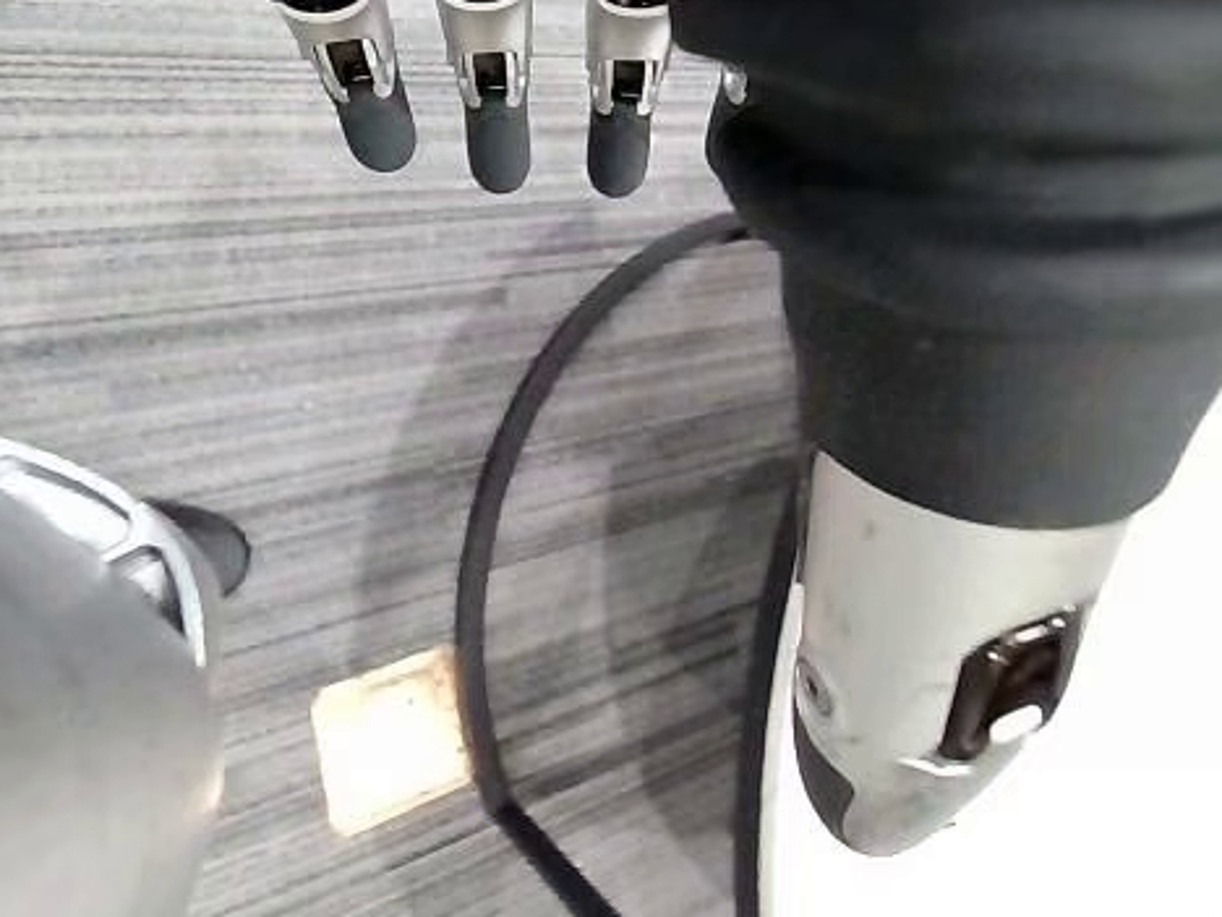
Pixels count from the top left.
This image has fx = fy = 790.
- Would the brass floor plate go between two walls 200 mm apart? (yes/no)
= Yes
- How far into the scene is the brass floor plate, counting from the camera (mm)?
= 560
